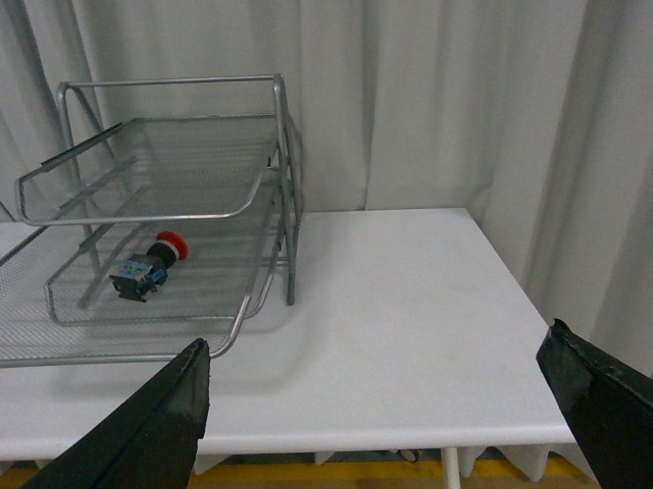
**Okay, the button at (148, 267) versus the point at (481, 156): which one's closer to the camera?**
button at (148, 267)

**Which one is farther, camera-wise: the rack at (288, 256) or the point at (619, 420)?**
rack at (288, 256)

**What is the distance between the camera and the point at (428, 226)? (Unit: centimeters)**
70.8

